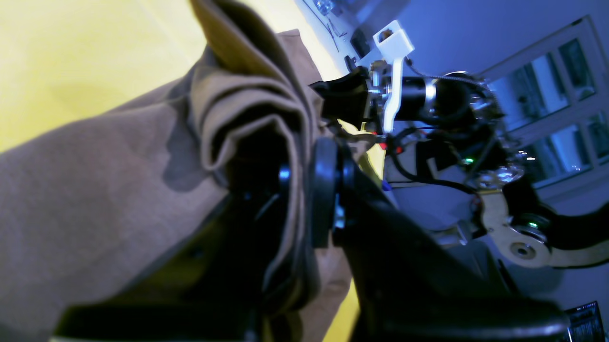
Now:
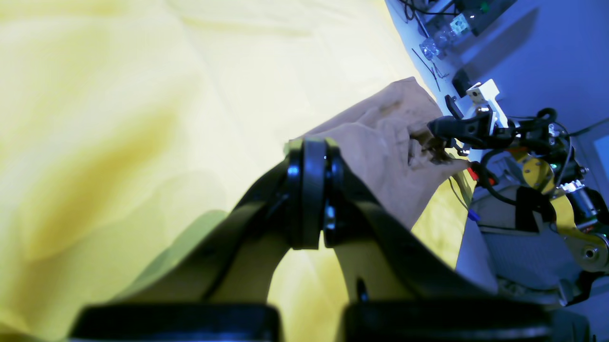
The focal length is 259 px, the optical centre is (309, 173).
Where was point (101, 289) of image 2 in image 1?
out of view
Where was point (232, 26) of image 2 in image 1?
out of view
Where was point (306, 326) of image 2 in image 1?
out of view
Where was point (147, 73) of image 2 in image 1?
out of view
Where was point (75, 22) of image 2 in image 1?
out of view
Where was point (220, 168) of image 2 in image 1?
out of view
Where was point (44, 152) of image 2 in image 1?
out of view
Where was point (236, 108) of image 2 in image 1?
out of view
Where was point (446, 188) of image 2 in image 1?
hidden
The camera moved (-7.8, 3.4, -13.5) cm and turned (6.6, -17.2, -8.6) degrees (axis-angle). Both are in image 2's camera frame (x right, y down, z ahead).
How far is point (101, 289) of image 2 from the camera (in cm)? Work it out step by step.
Same point in image 1: out of view, so can't triangulate
Depth ~ 11.6 cm
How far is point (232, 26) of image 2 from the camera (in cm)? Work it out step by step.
Same point in image 1: out of view, so can't triangulate
Depth ~ 24.0 cm
